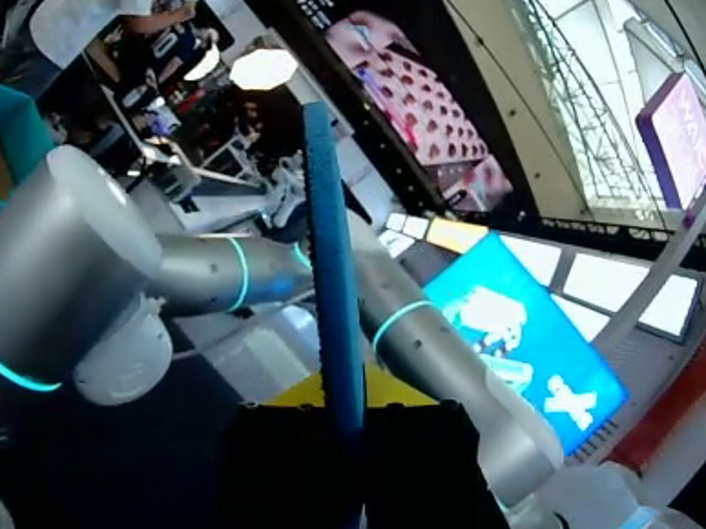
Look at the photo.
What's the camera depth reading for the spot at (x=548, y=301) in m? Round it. Maybe 1.5 m.
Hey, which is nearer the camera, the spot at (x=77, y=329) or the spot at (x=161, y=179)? Pretty sure it's the spot at (x=77, y=329).
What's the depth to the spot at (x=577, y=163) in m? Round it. About 5.2 m from the camera.
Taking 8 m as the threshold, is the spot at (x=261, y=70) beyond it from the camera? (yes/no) No.
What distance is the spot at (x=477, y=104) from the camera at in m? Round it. 5.7 m or so.
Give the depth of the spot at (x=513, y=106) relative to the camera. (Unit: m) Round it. Close to 5.3 m.
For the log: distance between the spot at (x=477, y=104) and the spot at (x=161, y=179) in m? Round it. Estimated: 5.2 m.
